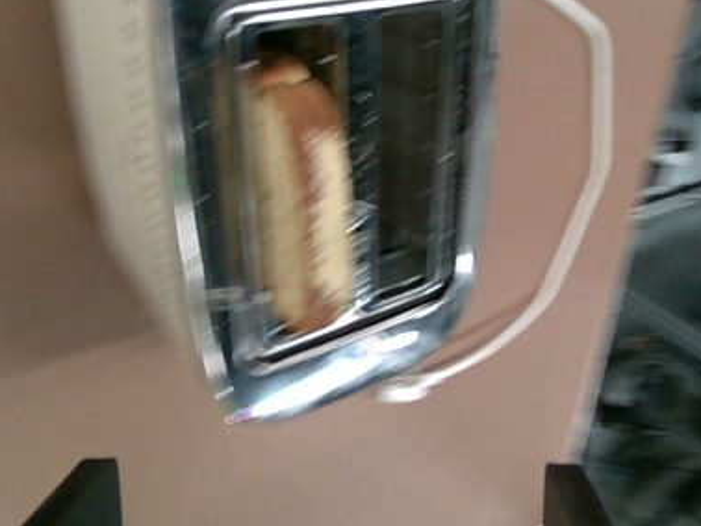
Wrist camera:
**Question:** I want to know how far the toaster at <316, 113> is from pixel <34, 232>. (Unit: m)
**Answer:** Roughly 0.249m.

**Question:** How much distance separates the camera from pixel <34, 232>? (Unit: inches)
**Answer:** Roughly 16.9in.

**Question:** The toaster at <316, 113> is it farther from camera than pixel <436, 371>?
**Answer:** No.

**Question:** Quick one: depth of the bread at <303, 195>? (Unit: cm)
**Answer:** Roughly 26.3cm.

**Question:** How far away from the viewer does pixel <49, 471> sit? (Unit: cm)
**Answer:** Roughly 51.6cm.

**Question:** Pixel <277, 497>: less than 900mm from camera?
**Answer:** Yes.

